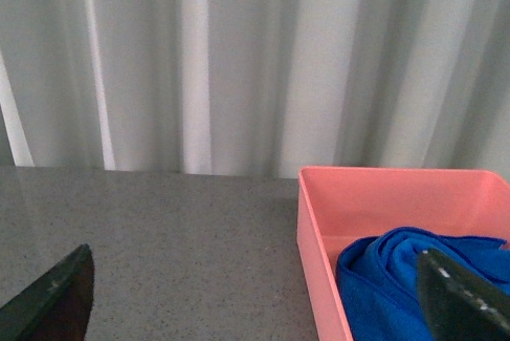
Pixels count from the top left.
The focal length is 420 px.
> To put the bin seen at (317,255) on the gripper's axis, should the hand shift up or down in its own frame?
Down.
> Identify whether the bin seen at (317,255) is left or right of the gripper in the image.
Right.
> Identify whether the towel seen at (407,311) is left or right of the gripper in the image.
Right.
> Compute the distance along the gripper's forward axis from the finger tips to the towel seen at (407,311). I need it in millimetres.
174 millimetres.
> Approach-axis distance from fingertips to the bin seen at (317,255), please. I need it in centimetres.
21.8 centimetres.
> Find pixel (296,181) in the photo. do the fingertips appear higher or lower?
Lower.
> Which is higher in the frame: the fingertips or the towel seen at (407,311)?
The fingertips.
